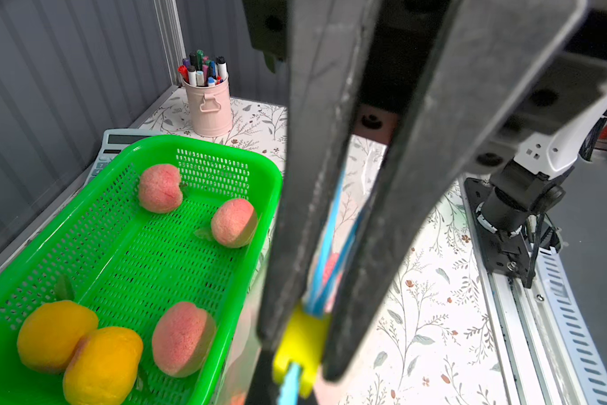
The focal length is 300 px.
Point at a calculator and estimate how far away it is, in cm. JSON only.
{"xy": [114, 141], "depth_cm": 59.2}
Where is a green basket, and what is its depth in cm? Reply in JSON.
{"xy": [134, 259], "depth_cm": 45.3}
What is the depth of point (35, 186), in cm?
50.2
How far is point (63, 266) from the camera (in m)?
0.38
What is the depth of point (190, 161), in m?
0.51
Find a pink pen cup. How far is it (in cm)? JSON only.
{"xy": [208, 100], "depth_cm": 60.9}
